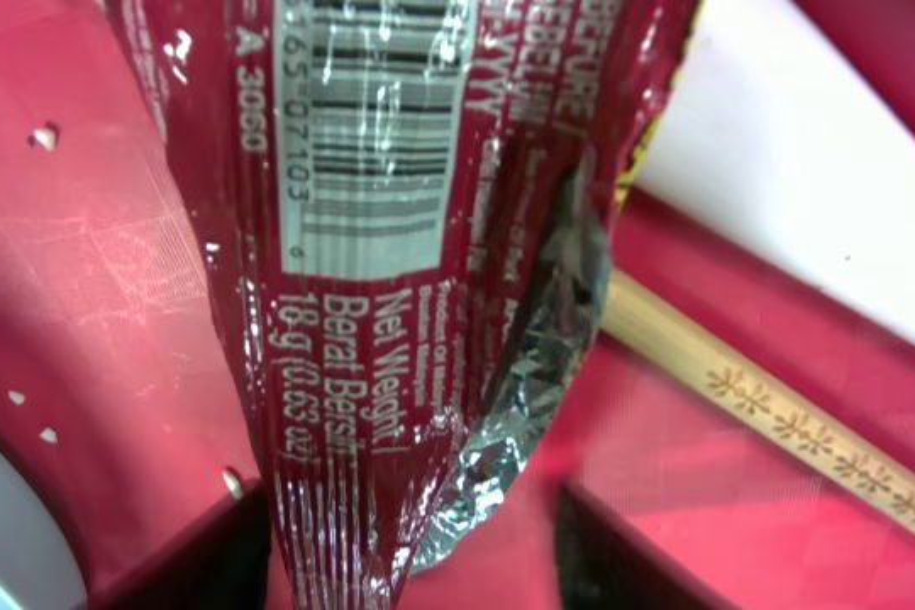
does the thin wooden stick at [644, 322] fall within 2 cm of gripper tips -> No.
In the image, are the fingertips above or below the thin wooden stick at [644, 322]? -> Below.
